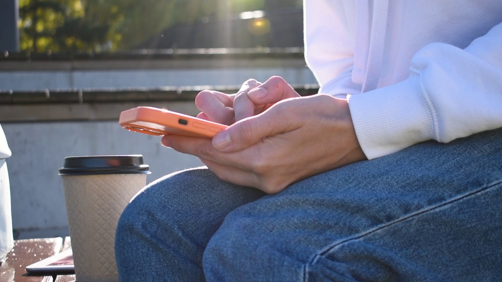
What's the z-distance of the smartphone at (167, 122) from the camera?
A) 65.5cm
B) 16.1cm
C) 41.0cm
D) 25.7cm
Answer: A
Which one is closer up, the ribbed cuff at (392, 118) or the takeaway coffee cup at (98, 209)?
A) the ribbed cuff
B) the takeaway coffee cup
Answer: A
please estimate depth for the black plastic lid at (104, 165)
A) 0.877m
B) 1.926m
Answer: A
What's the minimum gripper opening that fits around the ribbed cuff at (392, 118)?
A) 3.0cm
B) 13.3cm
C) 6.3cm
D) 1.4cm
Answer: C
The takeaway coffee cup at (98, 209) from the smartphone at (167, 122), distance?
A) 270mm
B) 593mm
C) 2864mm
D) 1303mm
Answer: A
